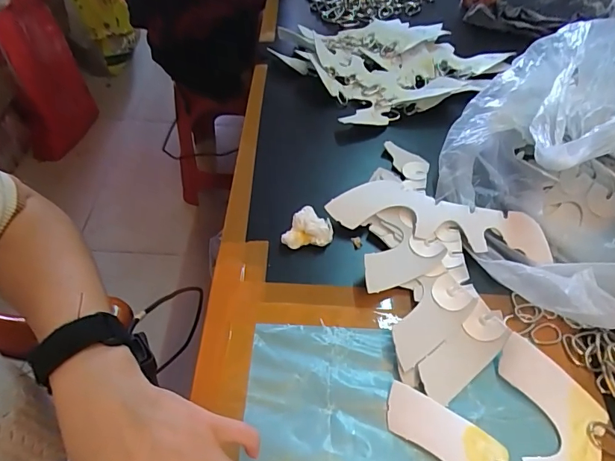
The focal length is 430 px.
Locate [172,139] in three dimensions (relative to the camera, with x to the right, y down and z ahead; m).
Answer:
(-0.355, -0.239, 1.135)

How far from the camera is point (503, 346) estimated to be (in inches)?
14.16

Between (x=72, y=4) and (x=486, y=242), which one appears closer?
(x=486, y=242)

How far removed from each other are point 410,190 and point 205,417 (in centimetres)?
30.4

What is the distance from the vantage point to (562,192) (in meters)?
0.46

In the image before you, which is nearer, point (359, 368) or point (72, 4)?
point (359, 368)

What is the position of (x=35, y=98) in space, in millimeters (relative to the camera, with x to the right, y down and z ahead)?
(-856, -415, 1356)

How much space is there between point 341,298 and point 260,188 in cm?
24.8

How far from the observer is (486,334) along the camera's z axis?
1.204 feet

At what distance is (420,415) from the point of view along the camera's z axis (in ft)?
1.09

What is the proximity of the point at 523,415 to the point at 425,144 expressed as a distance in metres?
0.32

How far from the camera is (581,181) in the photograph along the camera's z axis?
1.474ft

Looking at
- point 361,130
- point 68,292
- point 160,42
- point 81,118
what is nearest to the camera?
point 68,292

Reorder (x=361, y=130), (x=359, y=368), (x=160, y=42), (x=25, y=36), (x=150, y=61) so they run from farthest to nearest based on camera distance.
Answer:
1. (x=150, y=61)
2. (x=25, y=36)
3. (x=160, y=42)
4. (x=361, y=130)
5. (x=359, y=368)

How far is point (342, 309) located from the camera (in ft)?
1.28

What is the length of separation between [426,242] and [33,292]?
0.34 meters

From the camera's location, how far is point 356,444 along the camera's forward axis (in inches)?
12.75

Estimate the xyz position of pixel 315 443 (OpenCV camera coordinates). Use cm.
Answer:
(0.6, 16.0, 32.3)

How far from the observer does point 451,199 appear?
45.8cm

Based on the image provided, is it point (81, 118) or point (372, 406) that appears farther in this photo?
point (81, 118)

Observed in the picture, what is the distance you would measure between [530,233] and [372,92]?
0.27 metres

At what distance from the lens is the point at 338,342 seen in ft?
1.23

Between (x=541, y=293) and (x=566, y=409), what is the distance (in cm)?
9.1
